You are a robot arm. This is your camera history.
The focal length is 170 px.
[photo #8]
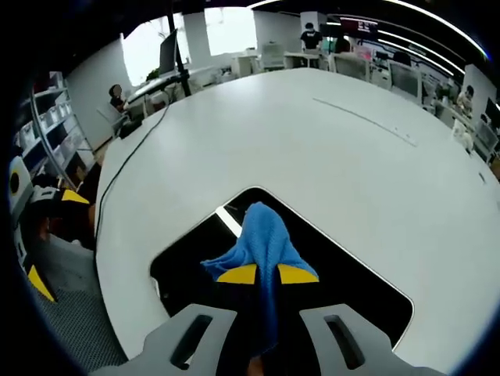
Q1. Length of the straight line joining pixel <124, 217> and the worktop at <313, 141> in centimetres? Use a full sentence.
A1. As the crow flies, pixel <124, 217> to the worktop at <313, 141> is 30.9 cm.

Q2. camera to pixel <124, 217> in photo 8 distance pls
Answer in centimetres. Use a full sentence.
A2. Seen from the camera, pixel <124, 217> in photo 8 lies at a depth of 17.9 cm.

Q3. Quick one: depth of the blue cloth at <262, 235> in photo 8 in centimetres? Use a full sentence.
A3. The distance between the camera and the blue cloth at <262, 235> in photo 8 comes out to 11.9 cm.

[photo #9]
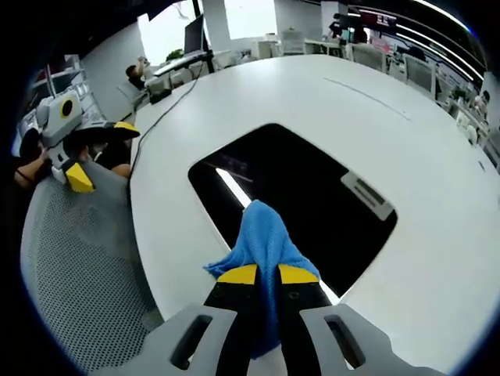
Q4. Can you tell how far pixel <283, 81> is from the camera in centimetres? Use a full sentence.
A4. From the viewpoint of this photo, pixel <283, 81> is 38.9 cm away.

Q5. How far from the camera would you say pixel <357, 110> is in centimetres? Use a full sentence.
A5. Seen from the camera, pixel <357, 110> lies at a depth of 26.9 cm.

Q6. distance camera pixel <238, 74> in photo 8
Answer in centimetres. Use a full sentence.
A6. Looking through the camera, pixel <238, 74> in photo 8 is about 352.9 cm away.

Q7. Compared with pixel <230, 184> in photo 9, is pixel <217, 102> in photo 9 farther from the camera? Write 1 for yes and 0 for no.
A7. 1

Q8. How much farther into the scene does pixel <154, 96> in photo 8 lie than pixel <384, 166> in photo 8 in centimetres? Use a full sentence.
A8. Pixel <154, 96> in photo 8 is more remote from the camera than pixel <384, 166> in photo 8 by 211.8 cm.

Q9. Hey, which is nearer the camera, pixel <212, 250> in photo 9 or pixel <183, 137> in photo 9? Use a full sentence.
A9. Of pixel <212, 250> in photo 9 and pixel <183, 137> in photo 9, nearest the camera position is pixel <212, 250> in photo 9.

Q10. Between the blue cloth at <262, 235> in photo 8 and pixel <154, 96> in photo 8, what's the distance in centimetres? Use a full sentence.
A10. The straight-line distance between the blue cloth at <262, 235> in photo 8 and pixel <154, 96> in photo 8 is 352.0 cm.

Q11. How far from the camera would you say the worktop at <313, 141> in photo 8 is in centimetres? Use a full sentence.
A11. Seen from the camera, the worktop at <313, 141> in photo 8 lies at a depth of 24.2 cm.

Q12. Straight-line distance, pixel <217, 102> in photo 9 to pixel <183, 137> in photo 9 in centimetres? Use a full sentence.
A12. The distance from pixel <217, 102> in photo 9 to pixel <183, 137> in photo 9 is 13.7 cm.

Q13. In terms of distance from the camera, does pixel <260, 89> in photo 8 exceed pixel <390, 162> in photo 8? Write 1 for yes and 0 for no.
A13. 1

